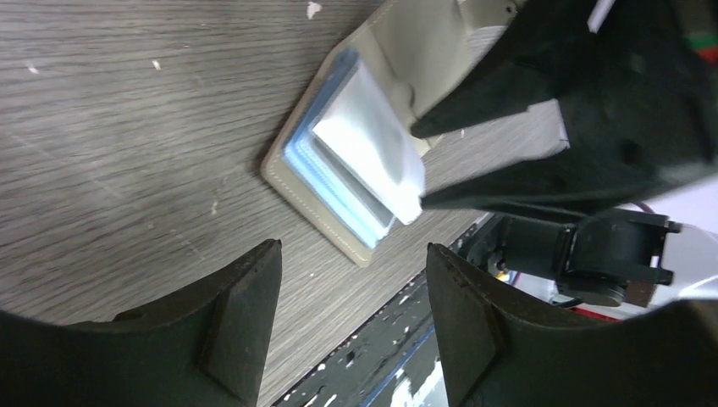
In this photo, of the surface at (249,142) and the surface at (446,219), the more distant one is the surface at (446,219).
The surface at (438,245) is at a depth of 13.8 cm.
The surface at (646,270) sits 30.3 cm from the camera.
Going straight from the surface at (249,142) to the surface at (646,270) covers 33.3 cm.
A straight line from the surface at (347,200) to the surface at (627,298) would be 28.5 cm long.
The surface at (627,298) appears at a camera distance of 32.0 cm.
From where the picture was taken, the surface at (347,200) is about 20.2 cm away.
